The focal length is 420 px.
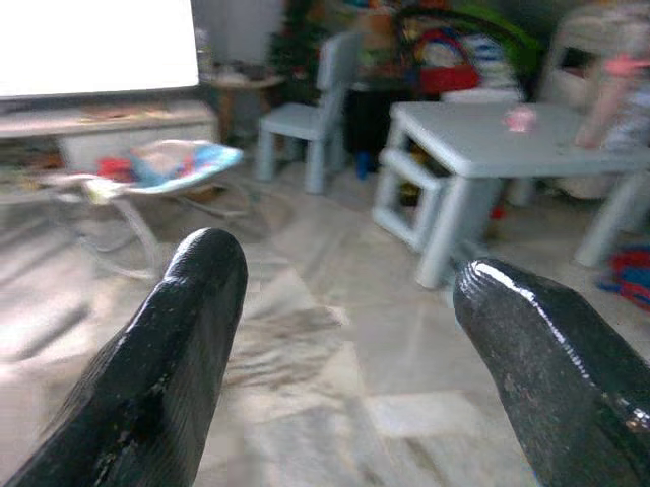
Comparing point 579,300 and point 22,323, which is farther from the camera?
point 22,323

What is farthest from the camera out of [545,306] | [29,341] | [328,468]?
[29,341]

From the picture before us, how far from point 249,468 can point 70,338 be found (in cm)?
58.7

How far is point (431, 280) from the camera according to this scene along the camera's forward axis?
1317mm

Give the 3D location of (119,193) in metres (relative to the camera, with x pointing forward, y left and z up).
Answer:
(1.108, 0.560, 0.131)

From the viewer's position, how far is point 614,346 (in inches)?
2.51

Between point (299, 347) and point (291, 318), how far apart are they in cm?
10.6

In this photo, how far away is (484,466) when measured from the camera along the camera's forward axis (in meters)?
0.909

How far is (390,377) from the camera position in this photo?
1.065 metres

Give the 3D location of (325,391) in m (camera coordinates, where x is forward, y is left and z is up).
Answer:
(1.018, 0.008, -0.365)

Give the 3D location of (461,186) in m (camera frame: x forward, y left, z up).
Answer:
(1.148, -0.367, 0.155)

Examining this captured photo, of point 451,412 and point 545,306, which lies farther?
point 451,412

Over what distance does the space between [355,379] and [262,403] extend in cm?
23.8

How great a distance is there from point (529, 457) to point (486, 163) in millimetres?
1138

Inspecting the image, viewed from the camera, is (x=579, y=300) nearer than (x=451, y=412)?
Yes

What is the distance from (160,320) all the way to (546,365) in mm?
63

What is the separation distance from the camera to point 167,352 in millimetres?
61

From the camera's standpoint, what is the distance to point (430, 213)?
1.326 m

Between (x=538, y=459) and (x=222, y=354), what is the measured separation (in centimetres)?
6.3

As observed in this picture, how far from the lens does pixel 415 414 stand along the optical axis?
3.245 ft

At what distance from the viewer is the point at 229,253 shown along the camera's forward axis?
94mm

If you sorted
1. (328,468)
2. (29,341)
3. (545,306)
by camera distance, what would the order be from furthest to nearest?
(29,341)
(328,468)
(545,306)

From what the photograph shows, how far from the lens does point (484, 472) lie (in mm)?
900
